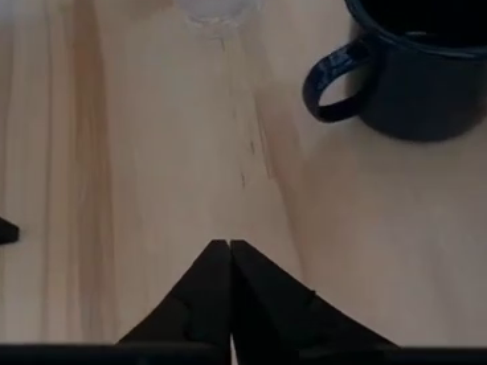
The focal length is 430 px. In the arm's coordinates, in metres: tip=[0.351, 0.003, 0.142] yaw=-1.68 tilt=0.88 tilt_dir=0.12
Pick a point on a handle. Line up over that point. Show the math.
Handle: pixel (354, 54)
Going straight down, the gripper lands at: (287, 349)
Gap right in the image ≈ 0.054 m
Gap up in the image ≈ 0.130 m
Image right, in the arm's axes = (cos(yaw), sin(yaw)) = (cos(-1.68), sin(-1.68)) = (-0.109, -0.994)
Image up, in the arm's axes = (-sin(yaw), cos(yaw)) = (0.994, -0.109)
Move = gap right × image right + gap up × image up = 0.054 × (-0.109, -0.994) + 0.130 × (0.994, -0.109) = (0.123, -0.068) m
Target = tip + move = (0.351, 0.003) + (0.123, -0.068) = (0.474, -0.065) m
Distance to move = √(0.123² + (-0.068)²) = 0.141 m
Already lined up (within 0.02 m)? 0.141 ≥ 0.02, so no
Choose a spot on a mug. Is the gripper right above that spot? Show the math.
Mug: pixel (453, 7)
Going straight down, the gripper lands at: (287, 349)
Gap right in the image ≈ 0.117 m
Gap up in the image ≈ 0.174 m
Image right, in the arm's axes = (cos(yaw), sin(yaw)) = (cos(-1.68), sin(-1.68)) = (-0.109, -0.994)
Image up, in the arm's axes = (-sin(yaw), cos(yaw)) = (0.994, -0.109)
Move = gap right × image right + gap up × image up = 0.117 × (-0.109, -0.994) + 0.174 × (0.994, -0.109) = (0.160, -0.135) m
Target = tip + move = (0.351, 0.003) + (0.160, -0.135) = (0.511, -0.132) m
Distance to move = √(0.160² + (-0.135)²) = 0.209 m
Lined up (within 0.02 m)? 0.209 ≥ 0.02, so no
